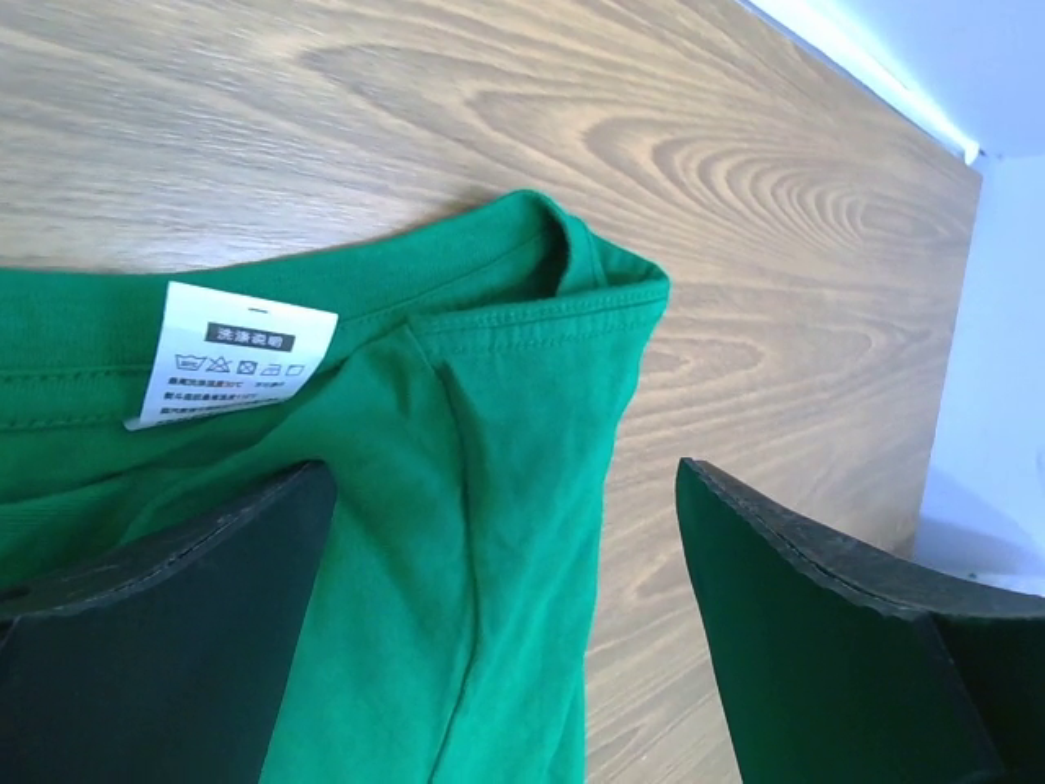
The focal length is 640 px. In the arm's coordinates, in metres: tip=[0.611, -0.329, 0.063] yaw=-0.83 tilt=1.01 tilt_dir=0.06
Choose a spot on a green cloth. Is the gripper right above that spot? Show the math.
Green cloth: at (462, 404)
Spot straight below the gripper: (443, 454)
Offset right in the image ≈ 0.004 m
Offset up in the image ≈ 0.014 m
Image right, in the arm's axes = (cos(yaw), sin(yaw)) = (cos(-0.83), sin(-0.83)) = (0.675, -0.738)
Image up, in the arm's axes = (-sin(yaw), cos(yaw)) = (0.738, 0.675)
Move = offset right × image right + offset up × image up = 0.004 × (0.675, -0.738) + 0.014 × (0.738, 0.675) = (0.013, 0.006) m
Goal = tip + move = (0.611, -0.329) + (0.013, 0.006) = (0.624, -0.323) m
Length of the move = √(0.013² + 0.006²) = 0.014 m
Lined up (within 0.02 m)? 0.014 < 0.02, so yes
